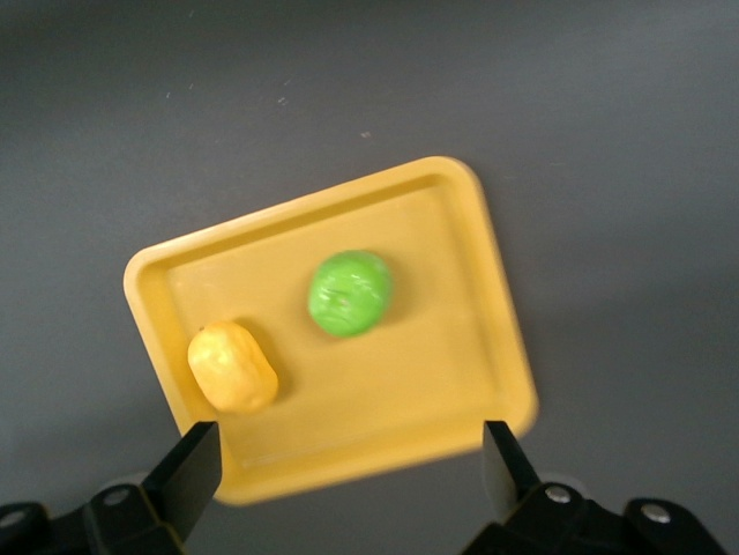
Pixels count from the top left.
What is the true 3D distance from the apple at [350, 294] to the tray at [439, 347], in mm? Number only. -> 122
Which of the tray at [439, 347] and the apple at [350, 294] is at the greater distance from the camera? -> tray
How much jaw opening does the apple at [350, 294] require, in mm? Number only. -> 65
